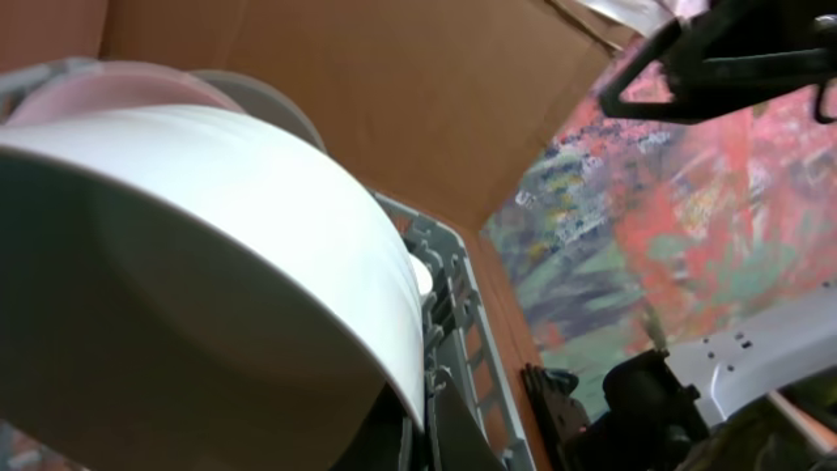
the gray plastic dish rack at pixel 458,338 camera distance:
47.7 centimeters
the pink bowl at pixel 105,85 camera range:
28.4 centimeters
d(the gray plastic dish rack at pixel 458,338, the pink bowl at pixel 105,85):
38.6 centimeters
